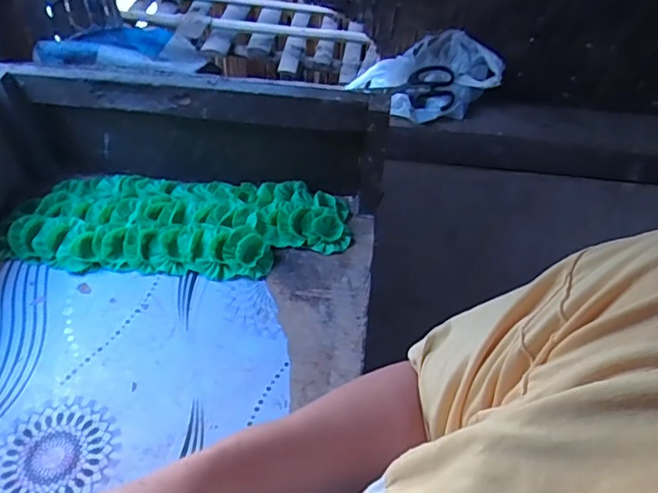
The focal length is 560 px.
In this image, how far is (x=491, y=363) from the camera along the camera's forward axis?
0.303 metres

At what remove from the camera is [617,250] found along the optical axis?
0.268 meters

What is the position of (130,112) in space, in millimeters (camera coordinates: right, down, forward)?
(-278, -188, 786)

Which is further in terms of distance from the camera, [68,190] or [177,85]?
[68,190]

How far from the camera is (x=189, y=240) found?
0.763m

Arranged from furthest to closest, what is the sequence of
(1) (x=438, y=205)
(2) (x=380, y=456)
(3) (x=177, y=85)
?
1. (1) (x=438, y=205)
2. (3) (x=177, y=85)
3. (2) (x=380, y=456)

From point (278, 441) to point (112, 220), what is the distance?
0.527 m

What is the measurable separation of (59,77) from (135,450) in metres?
0.498

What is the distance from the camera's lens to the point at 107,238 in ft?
2.476

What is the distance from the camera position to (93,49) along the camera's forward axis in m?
0.913

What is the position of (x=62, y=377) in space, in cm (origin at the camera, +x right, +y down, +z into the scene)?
(-30.5, 15.0, 64.1)

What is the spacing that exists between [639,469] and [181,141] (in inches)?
29.70

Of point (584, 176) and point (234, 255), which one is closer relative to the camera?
point (234, 255)

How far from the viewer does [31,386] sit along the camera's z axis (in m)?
0.631

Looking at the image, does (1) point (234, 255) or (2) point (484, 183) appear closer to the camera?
(1) point (234, 255)

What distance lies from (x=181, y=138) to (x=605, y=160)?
629 millimetres

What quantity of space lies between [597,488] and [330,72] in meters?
0.842

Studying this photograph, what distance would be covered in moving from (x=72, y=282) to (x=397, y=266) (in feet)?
1.829

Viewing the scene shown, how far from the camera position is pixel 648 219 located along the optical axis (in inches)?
33.28

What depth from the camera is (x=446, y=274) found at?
3.401 feet

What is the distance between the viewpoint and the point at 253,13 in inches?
40.31

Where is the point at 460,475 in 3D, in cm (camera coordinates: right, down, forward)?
(6.0, 10.5, 25.8)

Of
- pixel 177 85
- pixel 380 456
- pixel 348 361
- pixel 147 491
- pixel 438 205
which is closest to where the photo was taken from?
pixel 147 491
